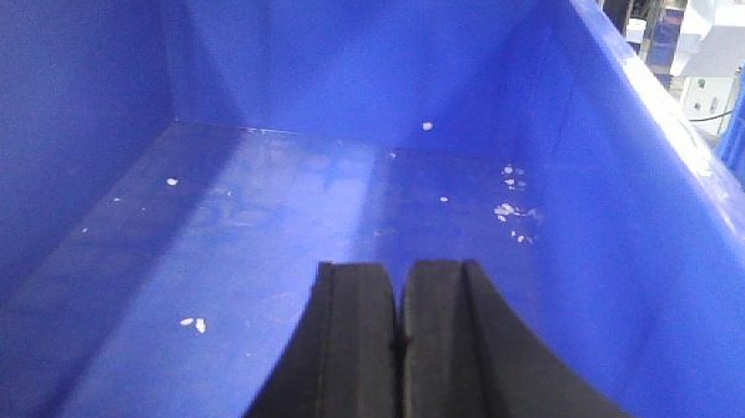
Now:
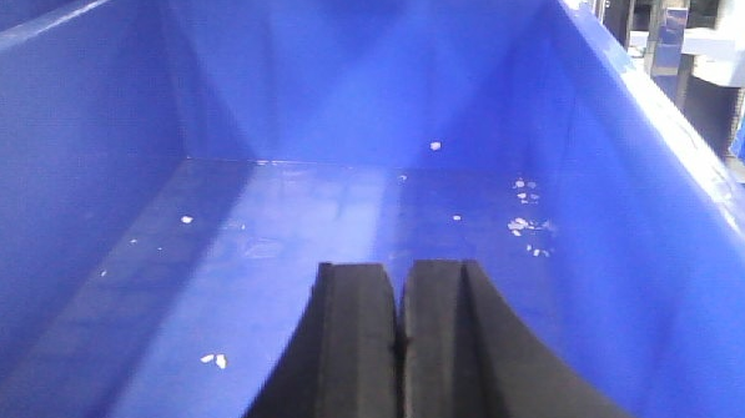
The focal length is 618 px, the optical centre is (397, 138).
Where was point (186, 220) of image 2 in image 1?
[171, 182]
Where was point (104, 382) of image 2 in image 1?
[80, 338]
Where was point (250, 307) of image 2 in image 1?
[232, 274]
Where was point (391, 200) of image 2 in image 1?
[379, 177]
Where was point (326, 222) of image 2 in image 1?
[312, 194]
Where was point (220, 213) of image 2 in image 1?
[206, 178]
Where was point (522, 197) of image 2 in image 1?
[509, 183]
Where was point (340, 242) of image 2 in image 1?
[325, 215]
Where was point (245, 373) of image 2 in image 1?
[223, 339]
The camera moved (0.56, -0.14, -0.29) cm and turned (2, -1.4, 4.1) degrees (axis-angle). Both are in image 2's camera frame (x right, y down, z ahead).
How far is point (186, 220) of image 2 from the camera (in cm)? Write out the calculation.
Same point in image 1: (171, 182)
Lens distortion: small
Corrected for the turn = (171, 182) rotated by (-2, 1.4, -4.1) degrees = (192, 219)
Parallax in x = 192 - 186 = 6 px, too small to triangulate
Depth by eye ~ 47.6 cm
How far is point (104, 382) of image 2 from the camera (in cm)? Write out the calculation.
Same point in image 1: (80, 338)
Lens distortion: small
Corrected for the turn = (80, 338) rotated by (-2, 1.4, -4.1) degrees = (111, 381)
Parallax in x = 111 - 104 = 7 px, too small to triangulate
Depth by eye ~ 33.9 cm
